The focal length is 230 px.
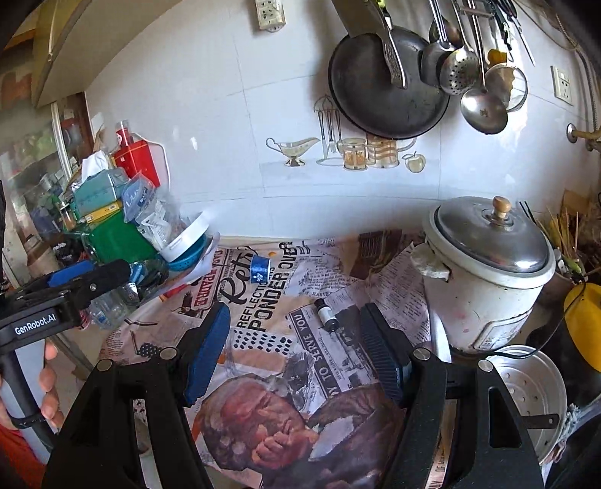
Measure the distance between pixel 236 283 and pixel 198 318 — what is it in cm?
13.7

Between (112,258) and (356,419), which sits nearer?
(356,419)

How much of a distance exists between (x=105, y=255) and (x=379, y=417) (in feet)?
2.485

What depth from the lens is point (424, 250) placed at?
31.8cm

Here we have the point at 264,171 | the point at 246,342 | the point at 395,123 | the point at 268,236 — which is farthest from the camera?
the point at 268,236

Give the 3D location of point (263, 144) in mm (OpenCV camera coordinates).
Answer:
(-87, -242, 525)

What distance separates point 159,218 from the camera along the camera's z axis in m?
0.604

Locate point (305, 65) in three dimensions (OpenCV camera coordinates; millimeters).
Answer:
(15, -378, 392)

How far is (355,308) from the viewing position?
46.2 cm

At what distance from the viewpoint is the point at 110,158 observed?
0.552 meters

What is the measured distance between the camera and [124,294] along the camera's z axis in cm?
48.8

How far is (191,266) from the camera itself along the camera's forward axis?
623mm

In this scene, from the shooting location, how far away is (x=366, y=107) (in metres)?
0.357

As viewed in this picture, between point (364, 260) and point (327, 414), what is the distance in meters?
0.382

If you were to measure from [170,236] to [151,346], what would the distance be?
1.067ft

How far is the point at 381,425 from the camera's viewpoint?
25.1cm

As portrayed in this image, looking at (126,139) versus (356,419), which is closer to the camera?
(356,419)

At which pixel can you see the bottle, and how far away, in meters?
(326, 315), 0.429 meters
